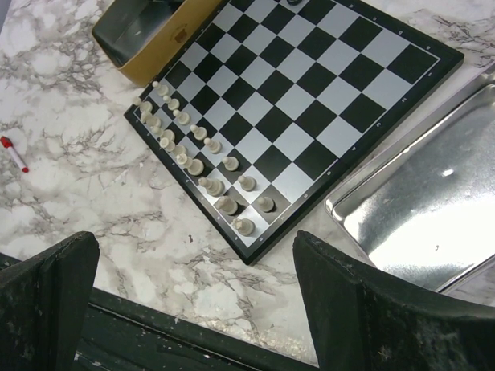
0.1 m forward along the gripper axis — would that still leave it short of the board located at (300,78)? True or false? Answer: true
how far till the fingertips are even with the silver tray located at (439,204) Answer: Around 10.9 cm forward.
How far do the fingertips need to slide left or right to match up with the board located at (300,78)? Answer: 10.9 cm right.
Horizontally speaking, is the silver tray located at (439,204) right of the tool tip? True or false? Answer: true
